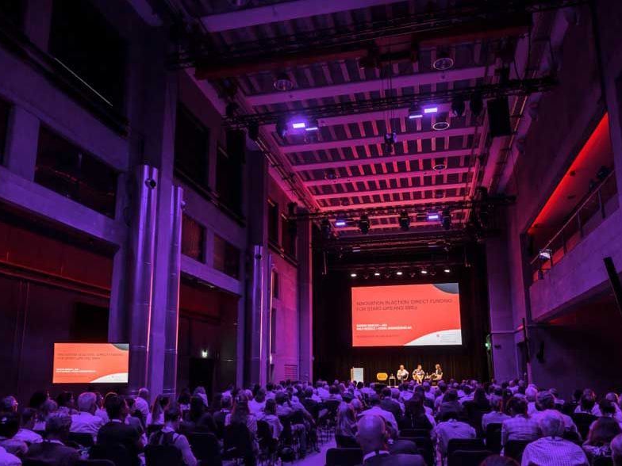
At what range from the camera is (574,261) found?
1268 cm

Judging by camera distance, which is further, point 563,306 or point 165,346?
point 563,306

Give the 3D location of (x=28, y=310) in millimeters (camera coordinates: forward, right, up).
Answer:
(10906, -5392, -1475)

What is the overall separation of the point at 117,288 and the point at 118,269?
35 cm

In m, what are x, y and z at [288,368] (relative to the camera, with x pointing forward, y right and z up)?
(21.48, -0.85, -5.13)

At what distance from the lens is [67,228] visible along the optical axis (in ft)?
31.0

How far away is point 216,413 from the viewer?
8.28 meters

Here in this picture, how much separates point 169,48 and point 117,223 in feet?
13.5

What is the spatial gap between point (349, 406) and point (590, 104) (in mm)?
7127

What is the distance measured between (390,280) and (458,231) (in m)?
5.46

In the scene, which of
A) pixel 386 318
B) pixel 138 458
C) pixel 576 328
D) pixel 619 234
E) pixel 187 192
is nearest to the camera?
pixel 138 458

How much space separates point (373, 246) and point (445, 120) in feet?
36.8

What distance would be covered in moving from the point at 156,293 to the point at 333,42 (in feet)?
19.8

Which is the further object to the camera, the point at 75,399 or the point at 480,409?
the point at 75,399

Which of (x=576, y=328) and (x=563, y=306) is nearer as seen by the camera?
(x=563, y=306)

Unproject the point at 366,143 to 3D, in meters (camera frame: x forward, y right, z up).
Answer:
(17.81, 1.74, 2.84)

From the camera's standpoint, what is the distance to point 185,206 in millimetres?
12880

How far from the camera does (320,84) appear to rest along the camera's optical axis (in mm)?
14647

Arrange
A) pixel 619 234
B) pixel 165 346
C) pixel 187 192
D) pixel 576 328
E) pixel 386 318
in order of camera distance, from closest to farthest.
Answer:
1. pixel 619 234
2. pixel 165 346
3. pixel 187 192
4. pixel 576 328
5. pixel 386 318

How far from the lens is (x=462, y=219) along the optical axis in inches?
1047

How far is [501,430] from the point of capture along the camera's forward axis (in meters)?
6.46

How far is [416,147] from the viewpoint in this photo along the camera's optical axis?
18.6m

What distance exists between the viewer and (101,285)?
43.1ft
